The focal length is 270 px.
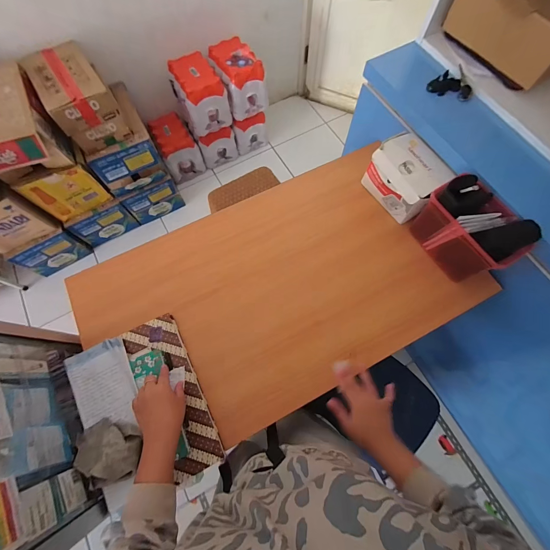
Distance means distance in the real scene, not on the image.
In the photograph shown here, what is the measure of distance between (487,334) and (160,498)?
1.270 metres

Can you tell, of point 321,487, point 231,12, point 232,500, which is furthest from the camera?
point 231,12

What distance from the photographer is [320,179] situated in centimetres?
76.2

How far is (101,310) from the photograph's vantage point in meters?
0.617

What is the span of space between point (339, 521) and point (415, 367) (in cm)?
121.8

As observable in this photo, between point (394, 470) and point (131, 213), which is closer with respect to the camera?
point (394, 470)

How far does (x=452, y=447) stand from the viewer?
118.5 centimetres

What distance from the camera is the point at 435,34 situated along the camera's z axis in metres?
0.668

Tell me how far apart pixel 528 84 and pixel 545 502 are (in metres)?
1.563

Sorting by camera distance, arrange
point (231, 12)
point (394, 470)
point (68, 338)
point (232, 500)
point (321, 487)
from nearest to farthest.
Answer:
point (321, 487), point (232, 500), point (394, 470), point (68, 338), point (231, 12)

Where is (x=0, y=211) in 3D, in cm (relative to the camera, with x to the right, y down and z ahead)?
(-106.8, -24.7, 106.9)

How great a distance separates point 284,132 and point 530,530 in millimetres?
2258

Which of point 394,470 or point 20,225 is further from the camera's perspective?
point 20,225

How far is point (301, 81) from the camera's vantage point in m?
1.785

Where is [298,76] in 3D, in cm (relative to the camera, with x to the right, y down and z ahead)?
(14.9, -126.4, 174.9)

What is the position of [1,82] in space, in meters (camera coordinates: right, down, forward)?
(-0.931, -0.655, 0.936)

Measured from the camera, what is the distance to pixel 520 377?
47.64 inches

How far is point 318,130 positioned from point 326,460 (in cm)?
182.1

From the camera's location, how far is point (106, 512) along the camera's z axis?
478mm

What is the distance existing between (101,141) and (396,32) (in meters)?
1.426

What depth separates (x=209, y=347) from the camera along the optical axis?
0.606 meters

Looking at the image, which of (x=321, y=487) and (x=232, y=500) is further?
(x=232, y=500)

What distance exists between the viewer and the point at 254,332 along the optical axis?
62.4 centimetres
